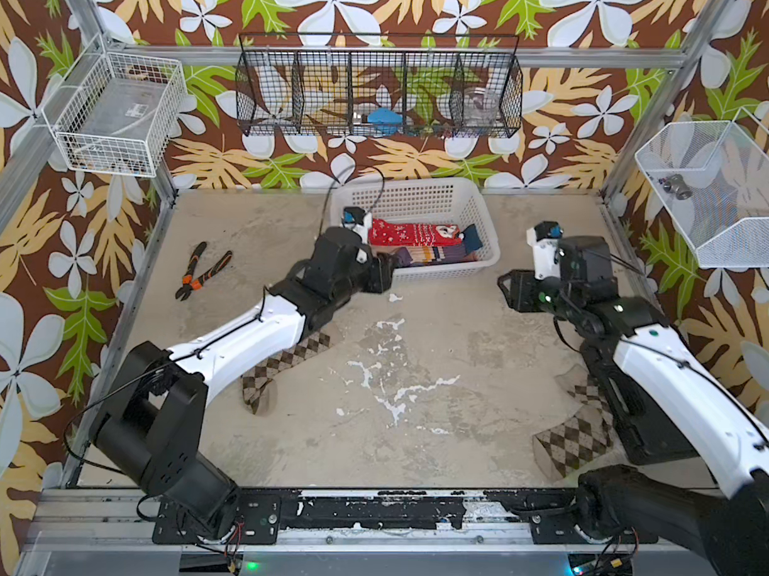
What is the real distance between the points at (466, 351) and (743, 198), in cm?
56.9
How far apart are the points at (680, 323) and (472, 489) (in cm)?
59.1
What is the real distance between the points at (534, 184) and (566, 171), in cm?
8.6
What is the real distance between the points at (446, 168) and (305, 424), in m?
0.72
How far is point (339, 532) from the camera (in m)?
0.75
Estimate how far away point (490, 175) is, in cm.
123.1
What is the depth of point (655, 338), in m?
0.54
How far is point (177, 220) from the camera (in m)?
1.19
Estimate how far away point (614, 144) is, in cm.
115.6
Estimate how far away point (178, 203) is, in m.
1.21
